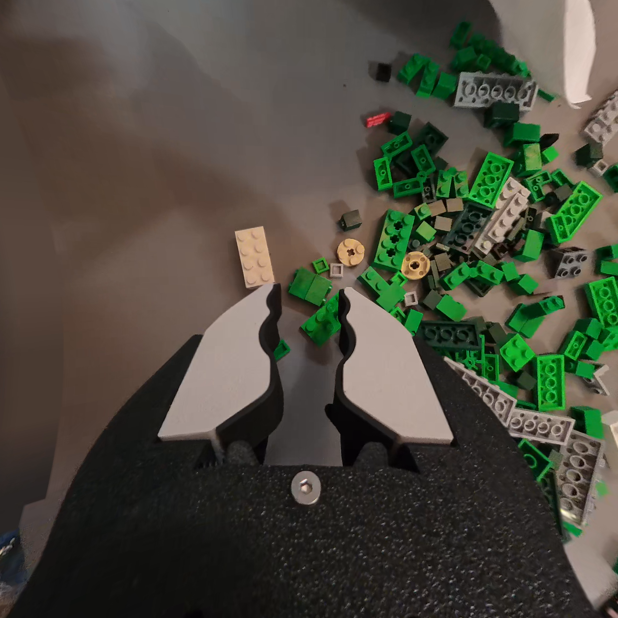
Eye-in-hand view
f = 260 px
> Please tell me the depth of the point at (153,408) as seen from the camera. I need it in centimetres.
6.8 centimetres.
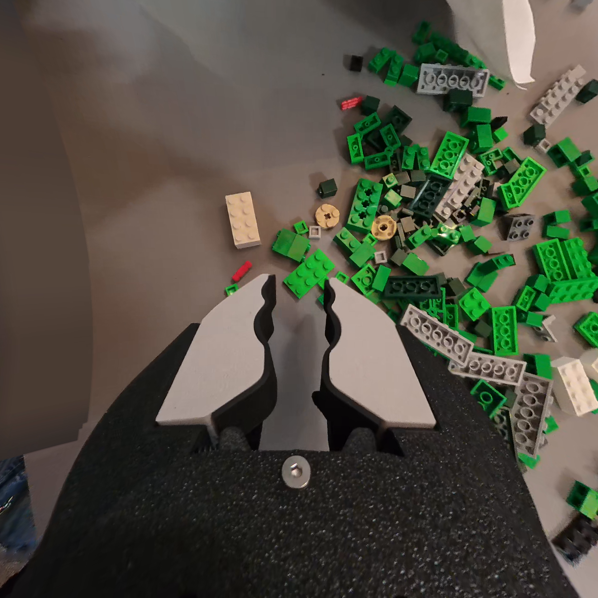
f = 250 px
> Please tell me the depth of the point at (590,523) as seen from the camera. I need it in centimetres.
15.8 centimetres.
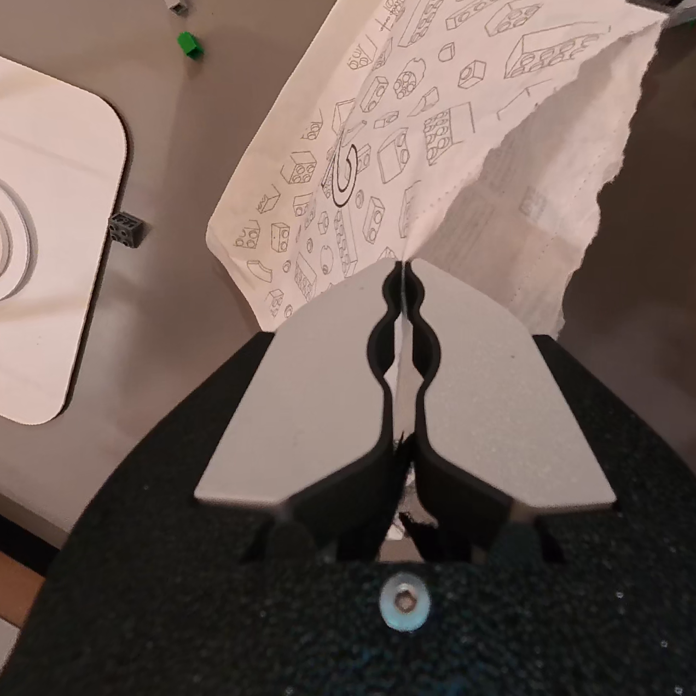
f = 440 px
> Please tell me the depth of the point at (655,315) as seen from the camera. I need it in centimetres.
23.4 centimetres.
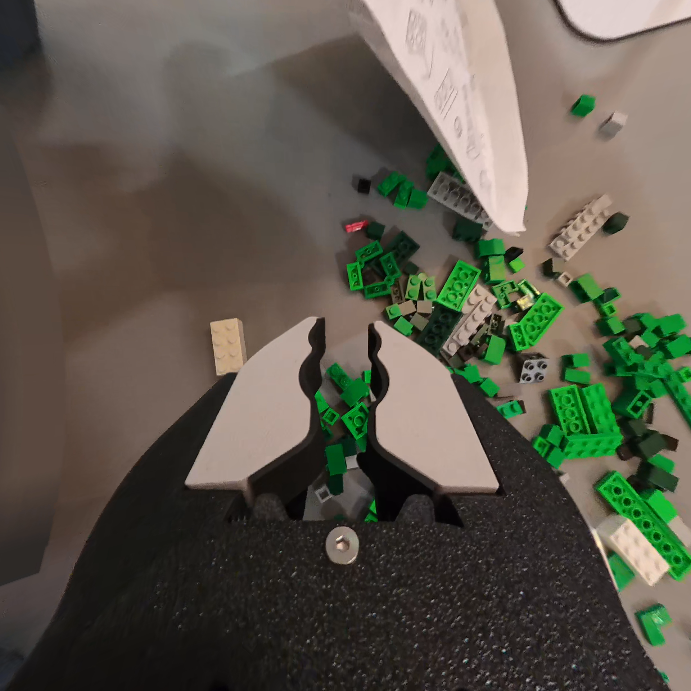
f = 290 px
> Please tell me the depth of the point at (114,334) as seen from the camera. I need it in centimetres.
17.9 centimetres.
